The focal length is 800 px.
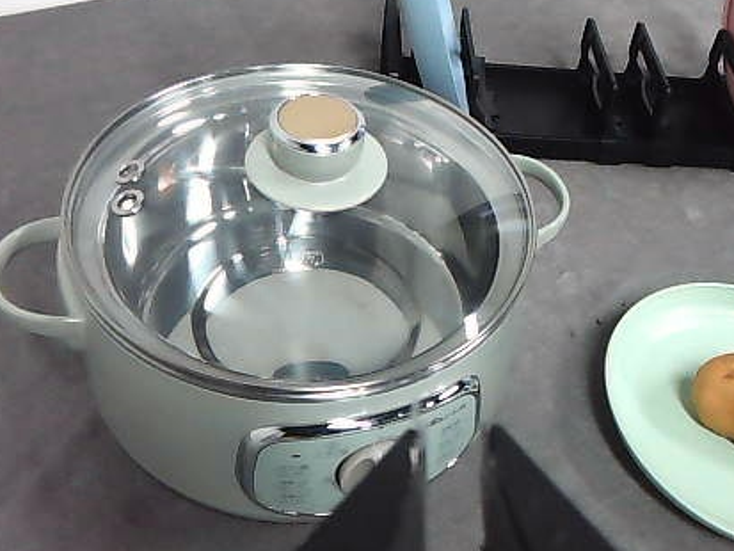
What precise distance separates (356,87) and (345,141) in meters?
0.143

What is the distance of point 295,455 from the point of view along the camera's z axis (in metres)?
0.375

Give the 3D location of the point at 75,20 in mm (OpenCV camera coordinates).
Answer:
(-266, -236, 782)

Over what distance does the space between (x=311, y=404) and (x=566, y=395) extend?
9.19 inches

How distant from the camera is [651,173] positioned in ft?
2.255

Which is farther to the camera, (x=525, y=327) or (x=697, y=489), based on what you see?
(x=525, y=327)

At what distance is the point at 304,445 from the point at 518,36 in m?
0.592

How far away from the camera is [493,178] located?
47.4 centimetres

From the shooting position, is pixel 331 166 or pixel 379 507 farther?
pixel 331 166

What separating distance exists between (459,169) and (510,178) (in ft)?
0.122

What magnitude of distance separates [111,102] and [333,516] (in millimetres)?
665

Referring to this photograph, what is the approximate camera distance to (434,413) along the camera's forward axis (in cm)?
38.2

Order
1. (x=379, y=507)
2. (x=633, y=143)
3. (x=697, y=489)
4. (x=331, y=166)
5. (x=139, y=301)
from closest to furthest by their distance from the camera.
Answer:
(x=379, y=507) → (x=331, y=166) → (x=139, y=301) → (x=697, y=489) → (x=633, y=143)

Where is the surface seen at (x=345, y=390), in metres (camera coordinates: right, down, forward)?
(-0.009, 0.050, 0.356)

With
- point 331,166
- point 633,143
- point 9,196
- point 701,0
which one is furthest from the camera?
point 701,0

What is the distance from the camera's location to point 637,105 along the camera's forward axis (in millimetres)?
705

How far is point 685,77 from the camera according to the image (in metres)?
0.798

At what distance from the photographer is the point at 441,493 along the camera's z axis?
1.569 feet

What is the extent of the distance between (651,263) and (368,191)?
1.024 feet

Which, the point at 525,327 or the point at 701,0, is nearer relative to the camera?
the point at 525,327

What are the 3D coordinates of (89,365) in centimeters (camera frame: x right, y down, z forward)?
(-13.7, 4.5, 42.8)

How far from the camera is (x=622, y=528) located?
0.467m

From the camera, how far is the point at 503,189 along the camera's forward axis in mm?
467
